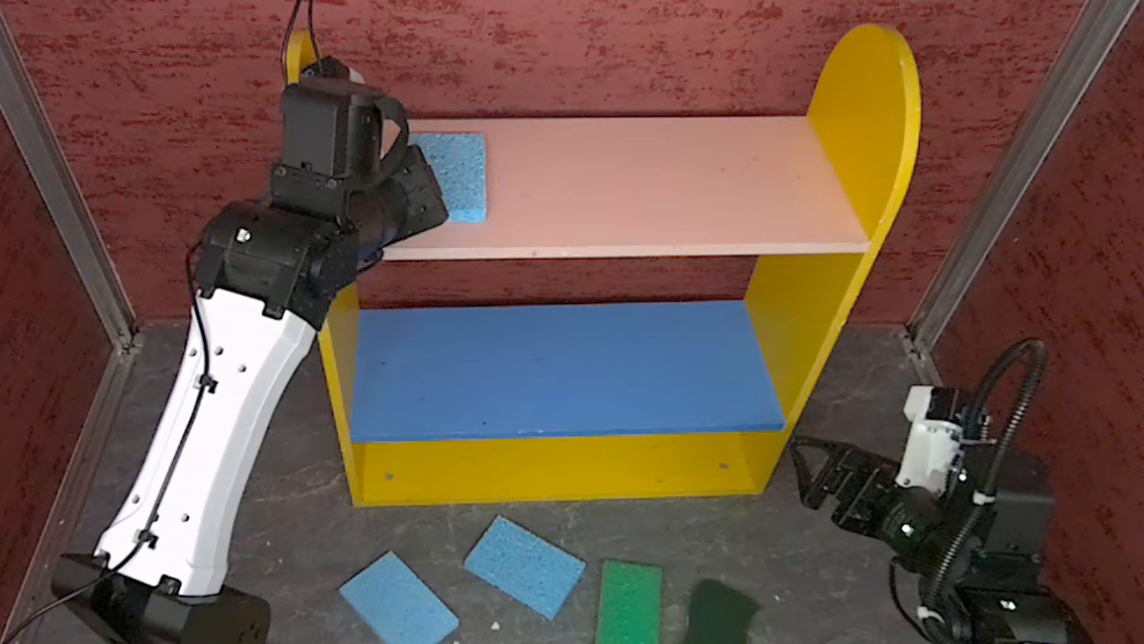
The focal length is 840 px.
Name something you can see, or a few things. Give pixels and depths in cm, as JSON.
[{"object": "yellow wooden shelf unit", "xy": [584, 298], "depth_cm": 123.6}, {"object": "green yellow scrub sponge", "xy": [630, 610], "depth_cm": 93.9}]
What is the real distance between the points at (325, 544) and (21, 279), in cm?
49.1
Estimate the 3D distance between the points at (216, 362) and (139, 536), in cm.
11.1
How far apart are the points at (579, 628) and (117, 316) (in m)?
0.813
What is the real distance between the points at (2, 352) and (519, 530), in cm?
64.3
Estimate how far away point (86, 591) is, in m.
0.488
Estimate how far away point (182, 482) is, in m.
0.495
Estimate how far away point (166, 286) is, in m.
1.231
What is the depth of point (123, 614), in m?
0.544
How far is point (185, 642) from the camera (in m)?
0.475
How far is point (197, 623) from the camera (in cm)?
48.4
